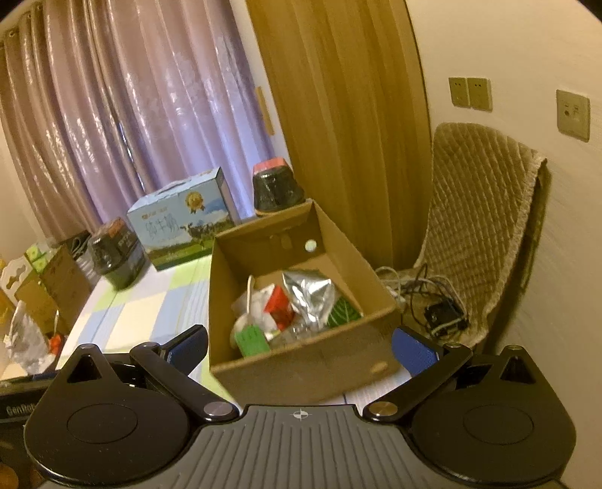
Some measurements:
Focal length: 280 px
**The spot at <166, 314> or the spot at <348, 398>: which one is farther away from the camera?
1. the spot at <166, 314>
2. the spot at <348, 398>**
1.

**Camera distance of the spot at <142, 380>?
1. 115 mm
2. 73 mm**
2.

**The spot at <339, 138> — depth?
1. 7648 mm
2. 3617 mm
3. 1711 mm
4. 809 mm**
4.

**How far is the spot at <288, 117> from where the picture was taken?
1. 1225 mm
2. 754 mm**
2.

**How far off is the spot at <264, 241> from whoever took this picture?
1. 401 mm
2. 570 mm**
2.

